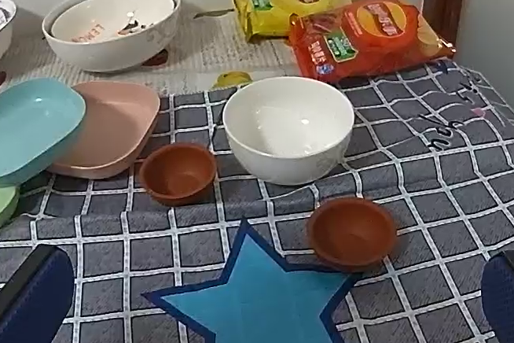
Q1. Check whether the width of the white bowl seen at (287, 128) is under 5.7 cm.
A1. no

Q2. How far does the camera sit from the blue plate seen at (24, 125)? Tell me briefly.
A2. Estimated at 47.3 cm.

